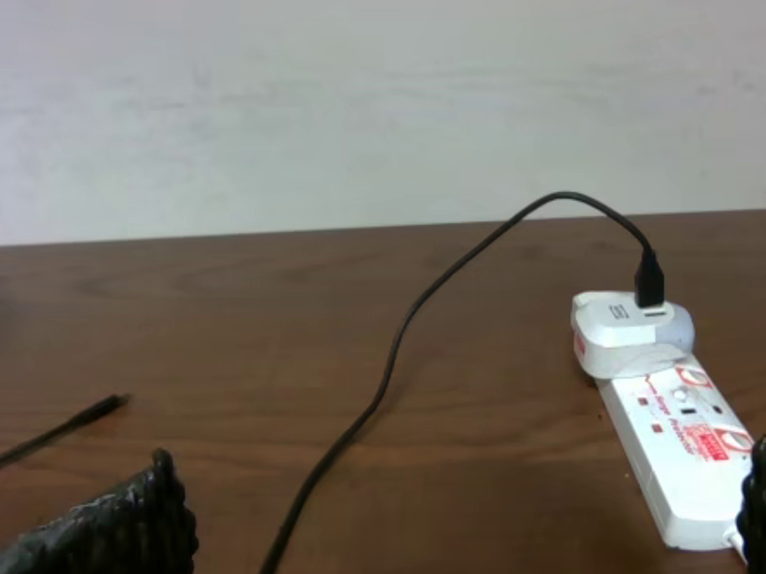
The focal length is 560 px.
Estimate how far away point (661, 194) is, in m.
0.61
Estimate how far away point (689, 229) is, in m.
0.58
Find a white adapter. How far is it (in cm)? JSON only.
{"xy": [685, 438], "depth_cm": 29.6}
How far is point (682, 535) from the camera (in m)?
0.26
